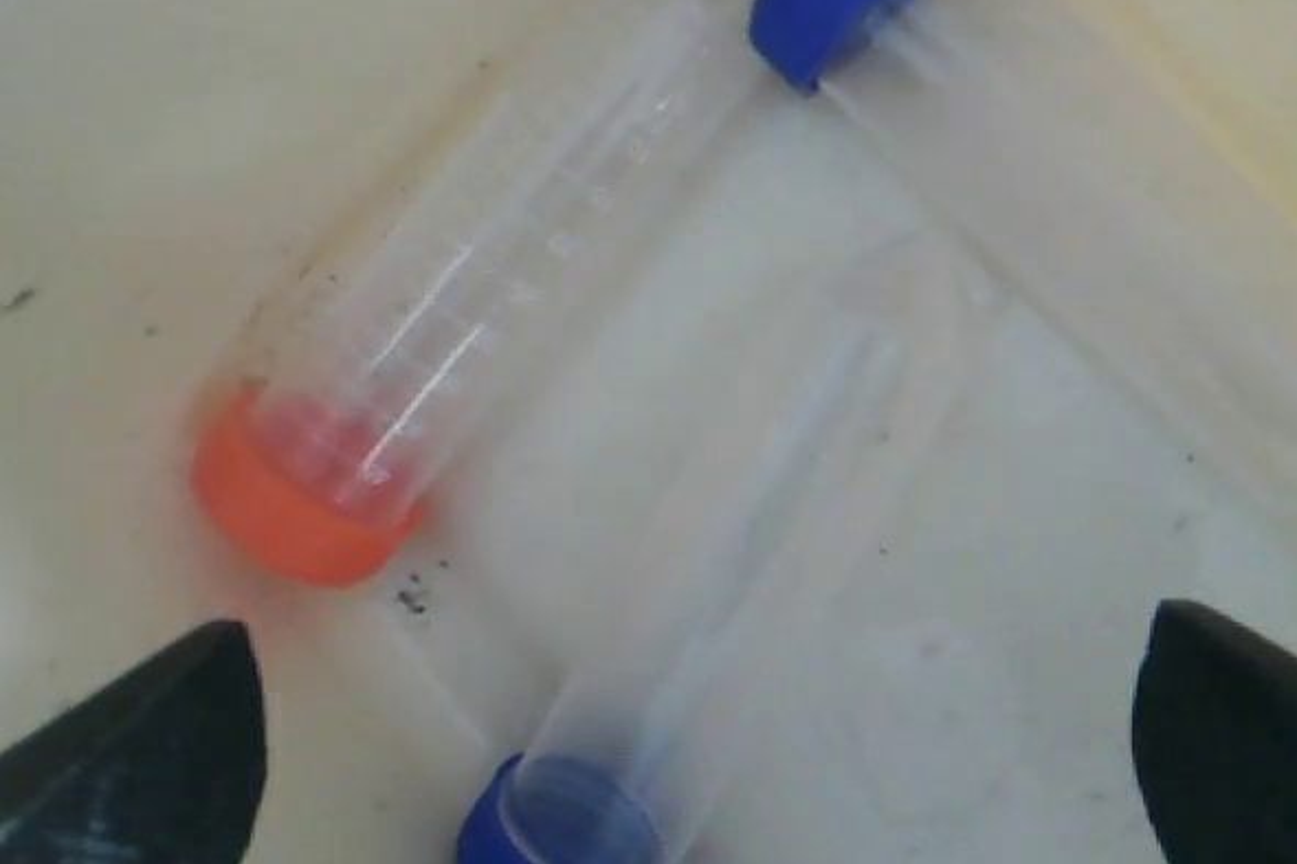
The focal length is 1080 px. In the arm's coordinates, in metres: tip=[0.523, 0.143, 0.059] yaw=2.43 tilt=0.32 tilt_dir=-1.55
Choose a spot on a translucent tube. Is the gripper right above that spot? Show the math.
Translucent tube: pixel (315, 473)
Where the gripper would land: (768, 554)
Offset right in the image ≈ -0.066 m
Offset up in the image ≈ 0.015 m
Image right, in the arm's axes = (cos(yaw), sin(yaw)) = (cos(2.43), sin(2.43)) = (-0.757, 0.653)
Image up, in the arm's axes = (-sin(yaw), cos(yaw)) = (-0.653, -0.757)
Move = offset right × image right + offset up × image up = -0.066 × (-0.757, 0.653) + 0.015 × (-0.653, -0.757) = (0.040, -0.054) m
Target = tip + move = (0.523, 0.143) + (0.040, -0.054) = (0.563, 0.089) m
Distance to move = √(0.040² + (-0.054)²) = 0.067 m
Lined up (within 0.02 m)? 0.067 ≥ 0.02, so no
